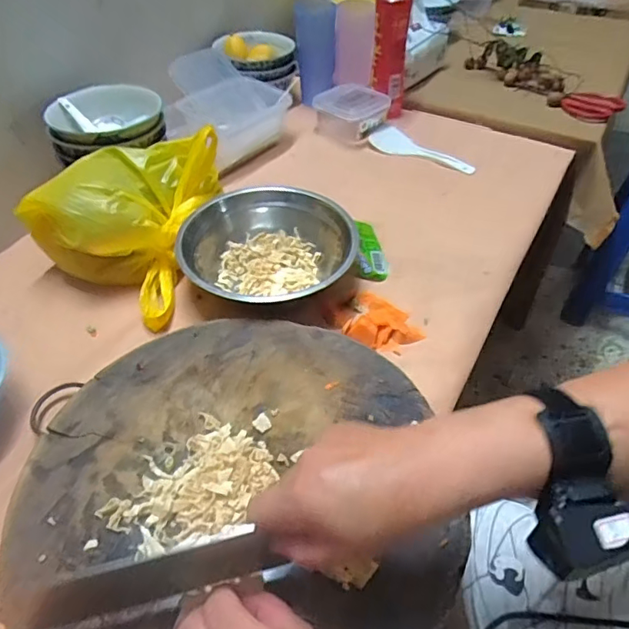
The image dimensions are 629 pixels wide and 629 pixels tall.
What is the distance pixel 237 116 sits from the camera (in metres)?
0.848

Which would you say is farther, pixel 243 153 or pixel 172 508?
pixel 243 153

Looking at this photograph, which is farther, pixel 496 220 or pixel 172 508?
pixel 496 220

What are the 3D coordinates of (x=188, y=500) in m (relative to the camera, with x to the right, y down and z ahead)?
(-0.100, 0.146, 0.402)

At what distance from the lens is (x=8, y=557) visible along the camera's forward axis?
387 millimetres

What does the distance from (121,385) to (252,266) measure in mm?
227

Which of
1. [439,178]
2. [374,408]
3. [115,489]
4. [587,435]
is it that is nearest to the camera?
[587,435]

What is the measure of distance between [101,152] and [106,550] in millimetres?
457

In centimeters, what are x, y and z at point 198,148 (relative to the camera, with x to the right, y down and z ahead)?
(-14.8, -21.2, 65.5)

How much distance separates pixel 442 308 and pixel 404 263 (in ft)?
0.279

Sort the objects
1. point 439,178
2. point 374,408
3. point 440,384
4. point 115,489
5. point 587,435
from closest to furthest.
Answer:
point 587,435, point 115,489, point 374,408, point 440,384, point 439,178

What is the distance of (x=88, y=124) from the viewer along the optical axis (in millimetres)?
702

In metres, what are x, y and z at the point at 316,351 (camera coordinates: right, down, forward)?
(0.002, 0.037, 0.514)

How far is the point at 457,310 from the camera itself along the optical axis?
615 mm

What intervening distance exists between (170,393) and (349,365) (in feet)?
0.572

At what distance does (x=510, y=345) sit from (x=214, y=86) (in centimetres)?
109.0

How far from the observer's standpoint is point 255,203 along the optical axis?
668mm

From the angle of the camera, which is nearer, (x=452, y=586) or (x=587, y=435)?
(x=587, y=435)

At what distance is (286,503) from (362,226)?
1.547ft

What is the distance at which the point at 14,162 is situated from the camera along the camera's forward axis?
740mm

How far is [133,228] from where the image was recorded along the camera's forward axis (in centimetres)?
58.1

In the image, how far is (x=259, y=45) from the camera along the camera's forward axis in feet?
3.123

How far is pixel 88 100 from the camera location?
27.88 inches
